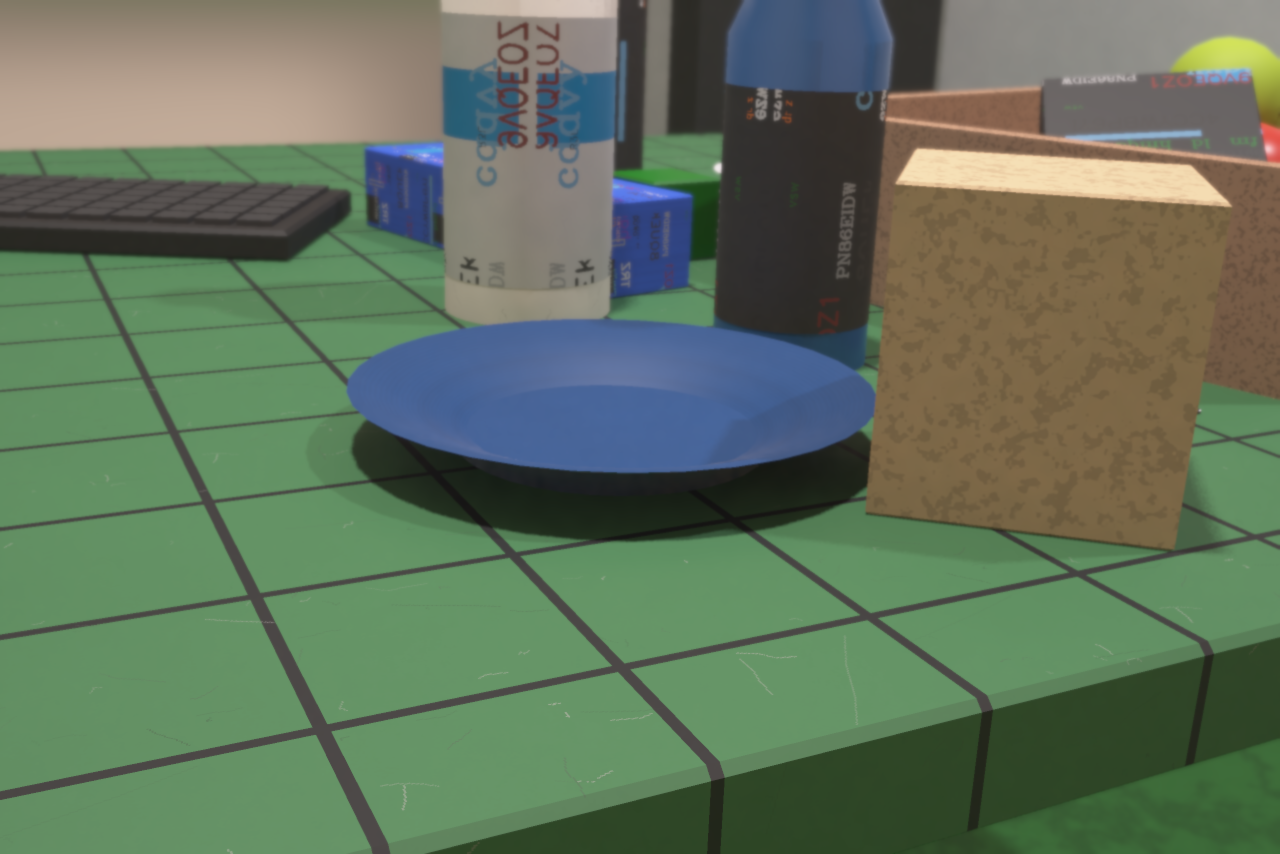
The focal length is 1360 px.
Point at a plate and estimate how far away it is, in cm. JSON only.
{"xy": [611, 402], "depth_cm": 41.2}
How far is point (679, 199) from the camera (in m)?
0.57
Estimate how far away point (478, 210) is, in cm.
50.2
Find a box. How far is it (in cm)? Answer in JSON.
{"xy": [1044, 344], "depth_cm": 31.9}
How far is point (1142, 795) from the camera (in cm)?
139.7
